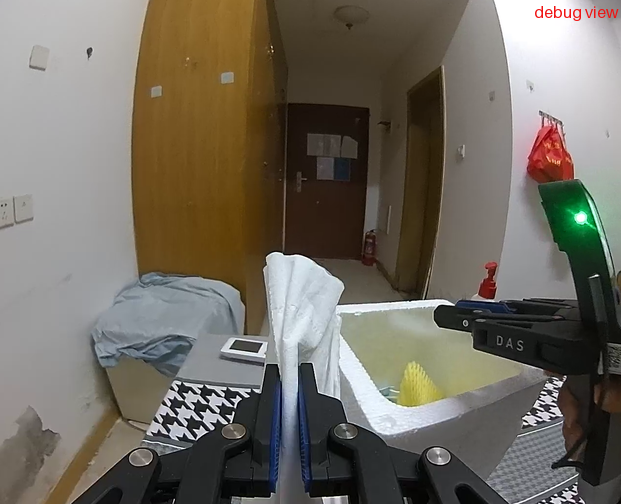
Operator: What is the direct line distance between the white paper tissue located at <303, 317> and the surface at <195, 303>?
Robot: Roughly 1.18 metres.
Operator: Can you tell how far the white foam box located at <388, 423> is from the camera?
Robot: Roughly 0.14 metres.
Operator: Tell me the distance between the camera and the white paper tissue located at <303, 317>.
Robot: Roughly 0.13 metres.
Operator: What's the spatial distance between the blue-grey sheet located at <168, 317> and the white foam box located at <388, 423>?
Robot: Roughly 1.11 metres.
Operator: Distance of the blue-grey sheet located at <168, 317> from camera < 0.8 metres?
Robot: No.
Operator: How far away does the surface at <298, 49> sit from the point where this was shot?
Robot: Roughly 2.85 metres.
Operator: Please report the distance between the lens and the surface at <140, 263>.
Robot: Roughly 1.39 metres.
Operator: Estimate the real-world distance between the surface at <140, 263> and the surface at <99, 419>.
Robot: Roughly 0.82 metres.
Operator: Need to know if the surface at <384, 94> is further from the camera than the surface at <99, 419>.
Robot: Yes.
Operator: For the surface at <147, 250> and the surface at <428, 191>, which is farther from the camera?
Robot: The surface at <428, 191>.
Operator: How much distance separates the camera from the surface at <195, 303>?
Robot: Roughly 1.19 metres.
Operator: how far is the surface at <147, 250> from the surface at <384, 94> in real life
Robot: Roughly 3.34 metres.
